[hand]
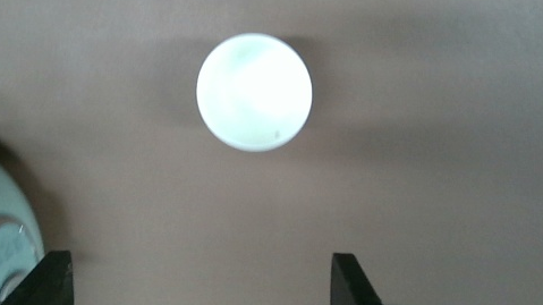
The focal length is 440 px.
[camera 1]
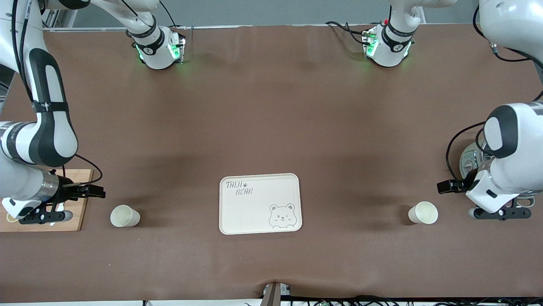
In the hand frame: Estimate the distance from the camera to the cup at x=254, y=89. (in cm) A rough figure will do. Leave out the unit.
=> 34
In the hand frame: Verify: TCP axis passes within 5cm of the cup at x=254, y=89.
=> no
